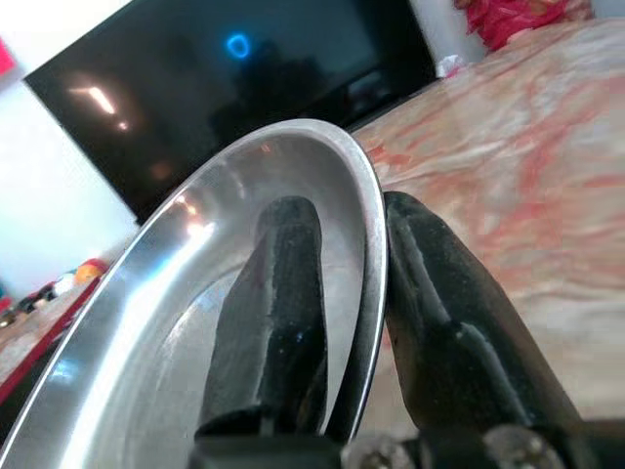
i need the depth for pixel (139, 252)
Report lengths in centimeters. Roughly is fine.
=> 21 centimeters.
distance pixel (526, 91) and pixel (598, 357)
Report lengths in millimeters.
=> Roughly 433 millimeters in a straight line.
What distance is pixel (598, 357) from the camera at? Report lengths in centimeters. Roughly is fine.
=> Around 18 centimeters.
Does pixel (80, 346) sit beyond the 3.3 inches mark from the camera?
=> Yes.
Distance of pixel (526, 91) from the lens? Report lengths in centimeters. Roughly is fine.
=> About 51 centimeters from the camera.
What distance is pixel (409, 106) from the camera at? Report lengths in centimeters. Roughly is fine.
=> Maybe 77 centimeters.
